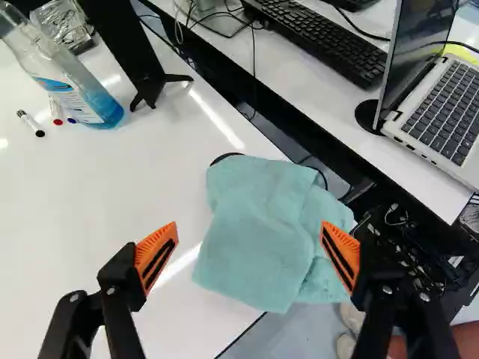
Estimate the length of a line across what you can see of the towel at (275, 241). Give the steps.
Physical size ≈ 20.2 cm
Edges: (266, 311), (287, 162)
Apparent size = √((287 − 266)² + (311 − 162)²) = 150 px
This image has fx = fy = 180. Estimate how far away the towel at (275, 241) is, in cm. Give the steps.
Distance from the camera = focal length × physical size ÷ apparent size = 180 × 20.2 ÷ 150 = 24.2 cm
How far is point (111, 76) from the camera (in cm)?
44.2
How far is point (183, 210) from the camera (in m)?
0.292
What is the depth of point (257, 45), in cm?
44.2
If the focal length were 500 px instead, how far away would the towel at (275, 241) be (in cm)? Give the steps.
Distance from the camera = focal length × physical size ÷ apparent size = 500 × 20.2 ÷ 150 = 67.3 cm
